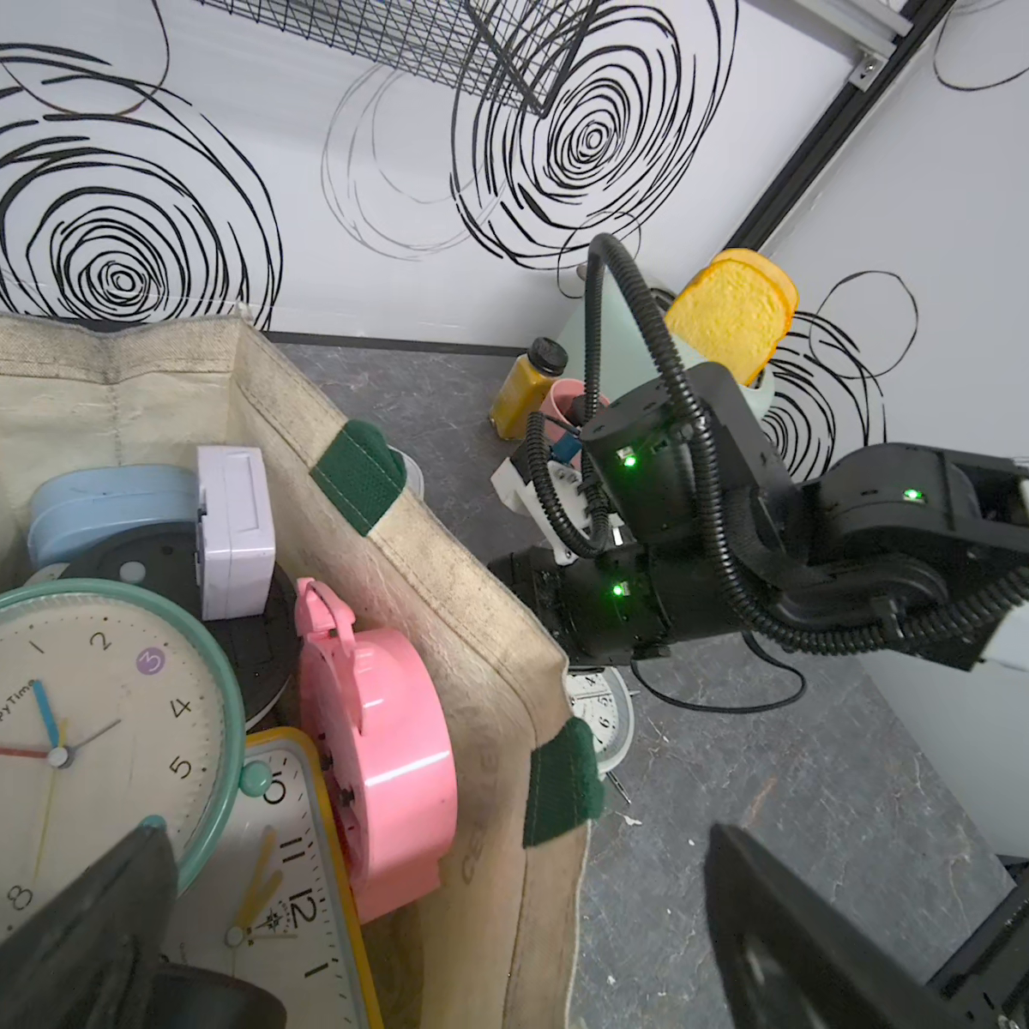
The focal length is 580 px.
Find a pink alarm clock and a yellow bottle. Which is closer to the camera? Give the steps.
Pink alarm clock: pixel (373, 716), depth ≈ 21.8 cm
Yellow bottle: pixel (539, 366), depth ≈ 59.9 cm
Depths: 21.8 < 59.9
Closer to the camera: pink alarm clock
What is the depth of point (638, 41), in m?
0.560
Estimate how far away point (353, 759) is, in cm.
22.6
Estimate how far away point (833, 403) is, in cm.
73.7
